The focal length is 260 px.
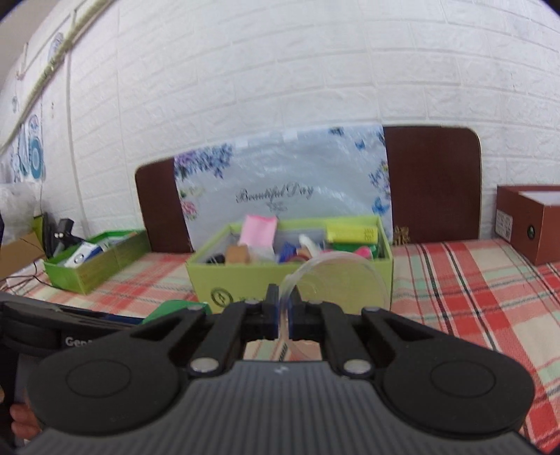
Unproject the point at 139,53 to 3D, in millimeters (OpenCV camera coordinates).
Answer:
(-419, -515, 559)

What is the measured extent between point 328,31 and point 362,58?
98mm

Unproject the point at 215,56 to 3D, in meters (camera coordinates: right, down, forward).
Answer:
(-0.157, -0.411, 0.516)

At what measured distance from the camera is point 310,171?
52.3 centimetres

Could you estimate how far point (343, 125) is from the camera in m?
0.50

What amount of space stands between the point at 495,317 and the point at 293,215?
1.430 feet

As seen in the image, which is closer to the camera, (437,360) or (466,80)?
(437,360)

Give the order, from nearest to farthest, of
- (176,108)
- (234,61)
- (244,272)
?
(244,272), (234,61), (176,108)

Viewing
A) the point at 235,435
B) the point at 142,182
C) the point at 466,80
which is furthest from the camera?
the point at 142,182

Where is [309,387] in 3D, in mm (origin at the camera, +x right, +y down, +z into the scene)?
(7, 35, 49)

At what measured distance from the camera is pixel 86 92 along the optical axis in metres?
0.65

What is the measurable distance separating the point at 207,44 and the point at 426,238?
683 millimetres

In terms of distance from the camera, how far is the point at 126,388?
42mm

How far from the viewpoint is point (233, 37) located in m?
0.49

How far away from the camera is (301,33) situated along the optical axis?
453 millimetres

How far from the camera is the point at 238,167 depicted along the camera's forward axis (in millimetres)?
561

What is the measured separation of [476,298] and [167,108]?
2.558 feet

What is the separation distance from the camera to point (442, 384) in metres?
0.04

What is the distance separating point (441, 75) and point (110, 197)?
1.00m

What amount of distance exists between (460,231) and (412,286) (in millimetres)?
227

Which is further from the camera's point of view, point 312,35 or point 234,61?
point 234,61

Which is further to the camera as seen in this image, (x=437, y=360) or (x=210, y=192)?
(x=210, y=192)

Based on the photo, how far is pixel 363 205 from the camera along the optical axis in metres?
0.51
